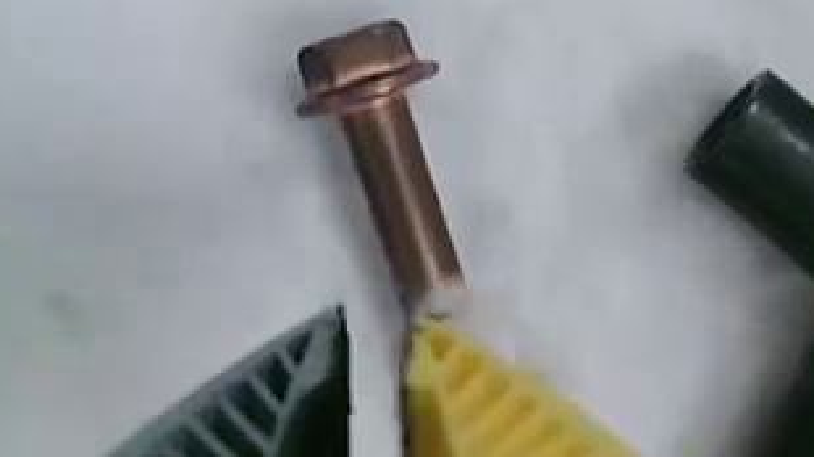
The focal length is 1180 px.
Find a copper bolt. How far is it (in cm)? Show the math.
Location: (392, 177)
Edge pixels: (339, 35), (461, 267)
Size in pixels = √((461 − 339)² + (267 − 35)²) = 262 px
Actual size ≈ 3.7 cm
Distance from the camera = focal length × actual size ÷ size in pixels = 1180 × 3.7 ÷ 262 = 16.7 cm
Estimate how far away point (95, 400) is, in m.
0.175
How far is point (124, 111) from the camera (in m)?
0.174
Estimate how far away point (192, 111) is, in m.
0.173
